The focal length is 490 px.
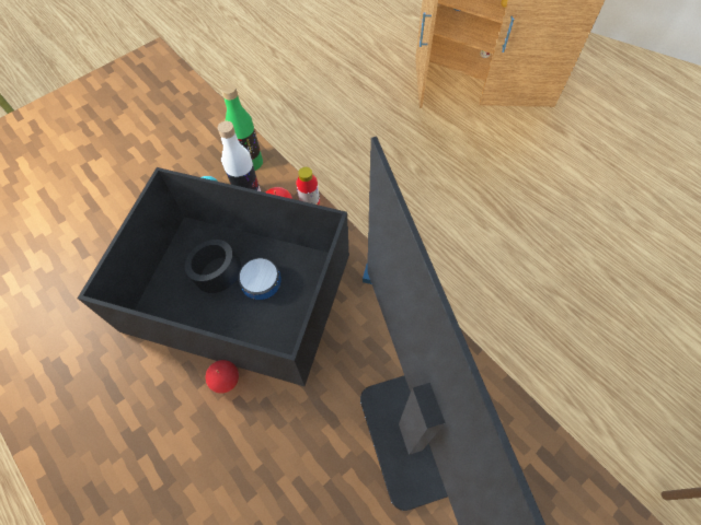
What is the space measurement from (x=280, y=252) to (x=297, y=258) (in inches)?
1.60

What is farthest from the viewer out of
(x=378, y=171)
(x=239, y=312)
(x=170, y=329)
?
(x=239, y=312)

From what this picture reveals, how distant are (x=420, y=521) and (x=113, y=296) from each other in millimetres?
691

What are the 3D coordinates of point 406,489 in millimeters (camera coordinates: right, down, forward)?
(97, 391, 841)

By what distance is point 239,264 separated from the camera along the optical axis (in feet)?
3.373

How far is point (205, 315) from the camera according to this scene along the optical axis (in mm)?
1008

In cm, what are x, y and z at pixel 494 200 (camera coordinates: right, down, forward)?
(64.2, -27.6, 218.0)

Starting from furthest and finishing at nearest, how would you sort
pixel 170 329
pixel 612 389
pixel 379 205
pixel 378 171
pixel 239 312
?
pixel 612 389 → pixel 239 312 → pixel 170 329 → pixel 379 205 → pixel 378 171

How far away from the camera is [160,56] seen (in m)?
1.390

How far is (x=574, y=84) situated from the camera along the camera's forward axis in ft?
8.242

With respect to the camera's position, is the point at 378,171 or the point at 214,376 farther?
the point at 214,376

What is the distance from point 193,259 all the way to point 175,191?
0.494 ft

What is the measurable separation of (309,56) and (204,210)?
1.876 meters

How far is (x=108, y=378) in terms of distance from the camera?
3.121ft

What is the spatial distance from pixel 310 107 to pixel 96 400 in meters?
1.881

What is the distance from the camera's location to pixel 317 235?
3.350 ft

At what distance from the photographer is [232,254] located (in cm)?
100.1

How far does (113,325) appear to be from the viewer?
955mm

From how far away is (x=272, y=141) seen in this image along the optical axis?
93.19 inches

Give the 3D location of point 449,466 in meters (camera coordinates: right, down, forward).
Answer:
(0.139, 0.287, 0.686)

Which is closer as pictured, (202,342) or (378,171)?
(378,171)

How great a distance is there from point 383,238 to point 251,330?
415 mm
